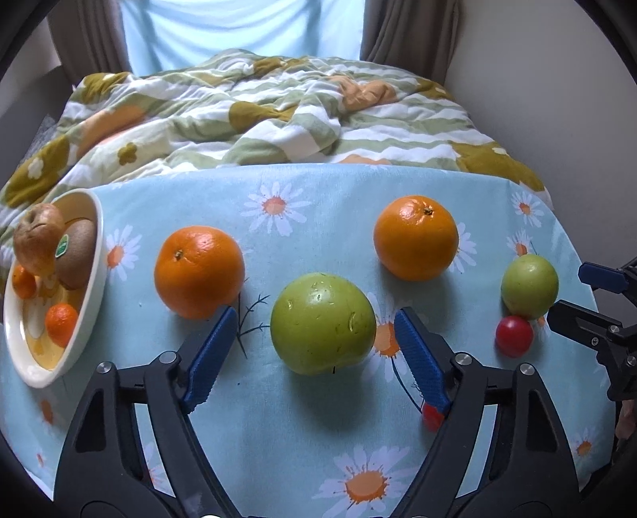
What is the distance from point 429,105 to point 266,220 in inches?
30.02

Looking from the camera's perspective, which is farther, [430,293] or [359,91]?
[359,91]

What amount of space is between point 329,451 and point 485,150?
0.602m

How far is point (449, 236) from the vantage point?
136mm

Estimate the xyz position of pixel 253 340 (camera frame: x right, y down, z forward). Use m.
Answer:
(-0.039, 0.060, 0.140)

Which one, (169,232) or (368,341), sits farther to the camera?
(169,232)

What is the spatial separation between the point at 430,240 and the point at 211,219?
16.2 centimetres

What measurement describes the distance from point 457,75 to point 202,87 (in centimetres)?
109.5

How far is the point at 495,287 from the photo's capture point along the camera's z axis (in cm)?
16.4

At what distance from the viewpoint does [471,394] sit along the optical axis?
0.172 feet

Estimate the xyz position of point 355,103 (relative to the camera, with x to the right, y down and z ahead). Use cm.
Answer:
(11.0, -39.9, 61.6)

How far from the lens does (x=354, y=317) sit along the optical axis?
0.105 m

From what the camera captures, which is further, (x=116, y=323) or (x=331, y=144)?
(x=331, y=144)

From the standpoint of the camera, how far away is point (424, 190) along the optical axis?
21.5 centimetres

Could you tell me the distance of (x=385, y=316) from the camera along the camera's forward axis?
0.152m

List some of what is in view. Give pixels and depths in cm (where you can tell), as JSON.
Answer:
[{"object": "large green apple", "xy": [323, 323], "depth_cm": 10.1}, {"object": "white bowl", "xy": [98, 255]}, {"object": "daisy tablecloth", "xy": [331, 191], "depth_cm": 20.6}, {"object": "rumpled quilt", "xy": [279, 120], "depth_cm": 46.9}, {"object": "tiny red fruit", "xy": [432, 416], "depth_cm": 10.1}]

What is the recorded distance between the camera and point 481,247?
184 mm

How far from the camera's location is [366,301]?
11.6 cm
